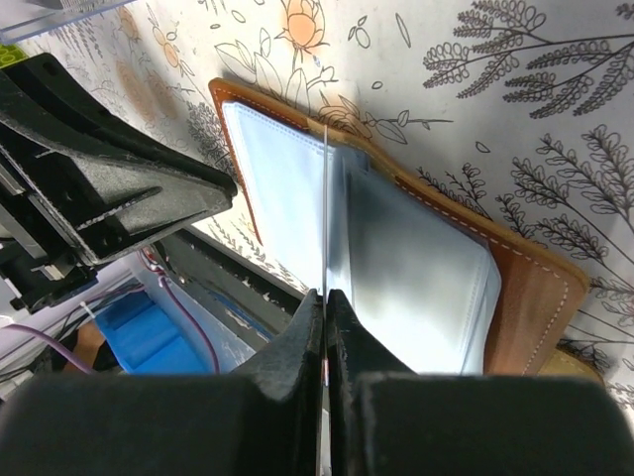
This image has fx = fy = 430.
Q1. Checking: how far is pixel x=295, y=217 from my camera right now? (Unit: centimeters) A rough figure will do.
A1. 20 cm

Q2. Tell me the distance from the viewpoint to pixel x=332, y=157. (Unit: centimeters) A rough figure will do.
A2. 15 cm

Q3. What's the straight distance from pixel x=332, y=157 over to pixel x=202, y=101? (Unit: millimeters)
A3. 96 mm

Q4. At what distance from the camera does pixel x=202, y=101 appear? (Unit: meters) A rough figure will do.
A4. 0.21 m

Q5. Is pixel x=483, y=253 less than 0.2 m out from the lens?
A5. yes

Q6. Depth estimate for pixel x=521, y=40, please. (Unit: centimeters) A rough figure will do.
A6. 9 cm

